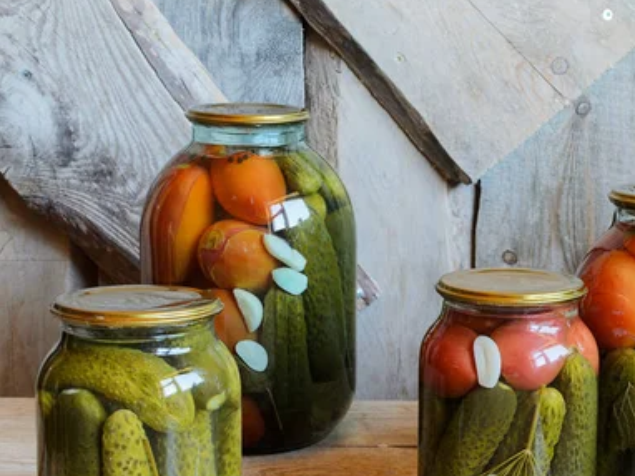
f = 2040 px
Physically, the gold metal lid at 135,307 is about 3.6 inches in length.
